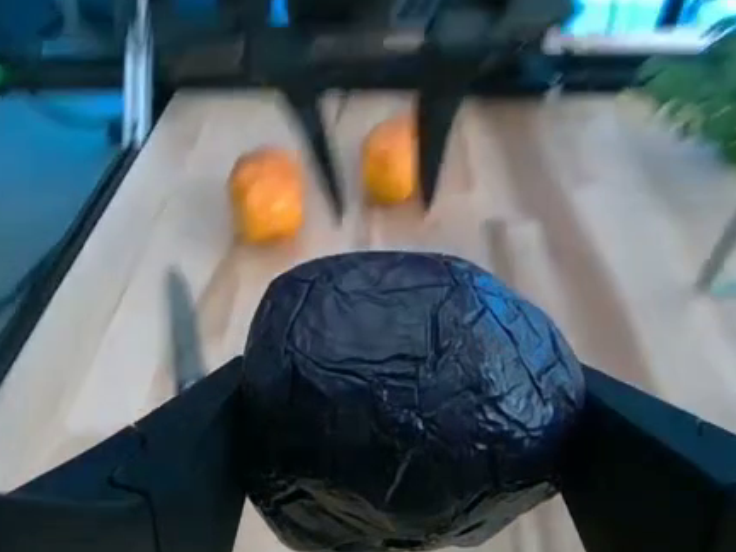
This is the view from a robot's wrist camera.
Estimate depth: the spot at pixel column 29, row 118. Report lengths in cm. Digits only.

60

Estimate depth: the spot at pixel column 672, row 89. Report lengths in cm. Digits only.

45

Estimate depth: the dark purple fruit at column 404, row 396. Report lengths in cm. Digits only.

7

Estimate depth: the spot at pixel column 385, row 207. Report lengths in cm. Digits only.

46

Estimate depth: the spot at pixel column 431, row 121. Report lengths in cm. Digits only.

26

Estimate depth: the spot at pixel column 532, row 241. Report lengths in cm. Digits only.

43

